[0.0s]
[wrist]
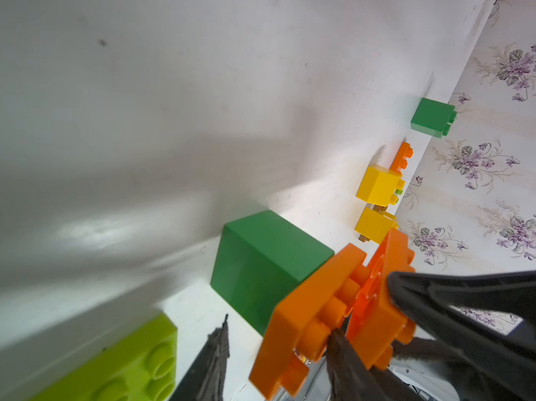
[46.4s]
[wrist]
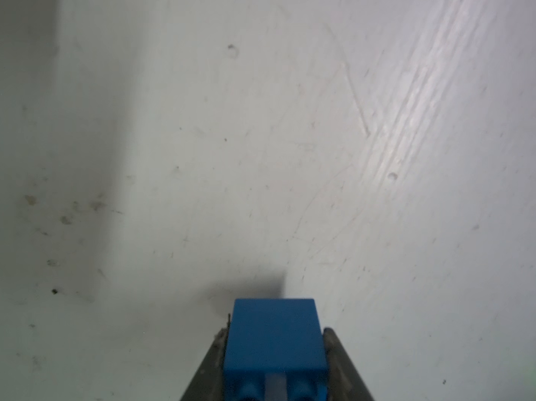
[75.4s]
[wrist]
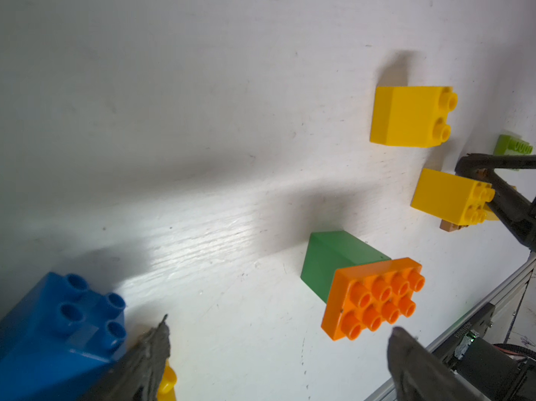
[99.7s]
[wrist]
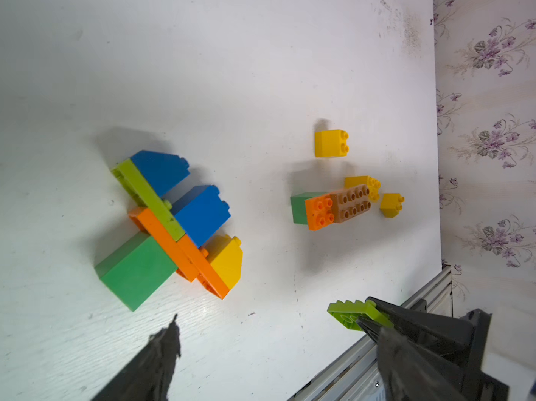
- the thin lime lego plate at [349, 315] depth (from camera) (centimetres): 25.3
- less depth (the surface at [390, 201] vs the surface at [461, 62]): surface at [390, 201]
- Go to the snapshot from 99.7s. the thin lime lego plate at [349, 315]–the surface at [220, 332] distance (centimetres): 12.9
